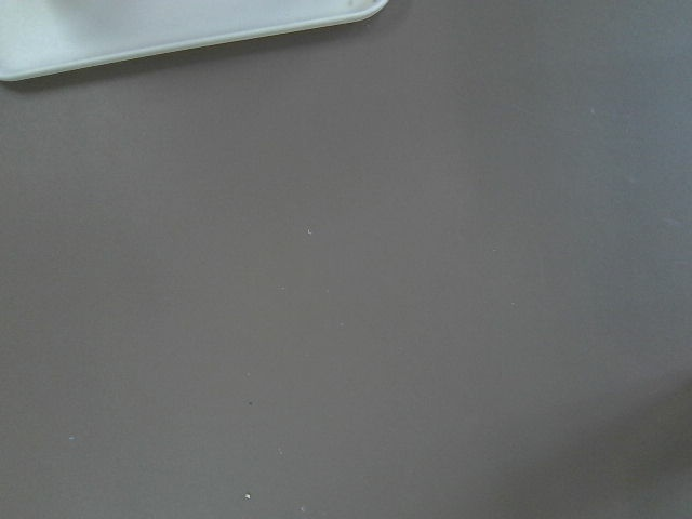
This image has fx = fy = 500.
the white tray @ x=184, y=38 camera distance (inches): 14
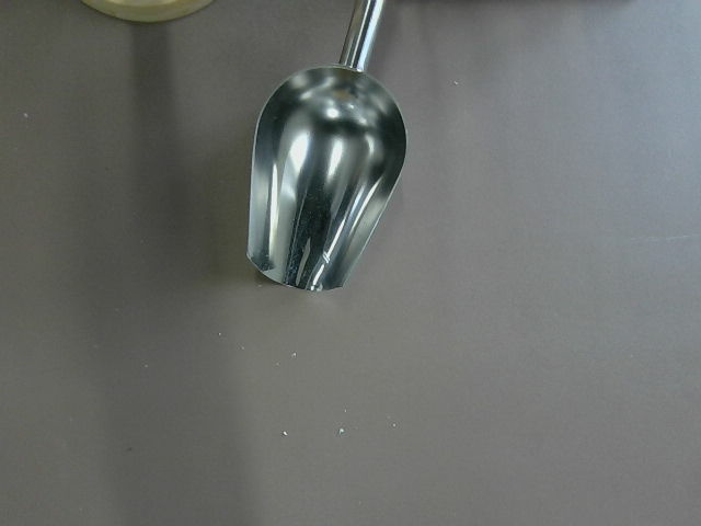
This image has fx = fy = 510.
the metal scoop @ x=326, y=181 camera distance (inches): 13
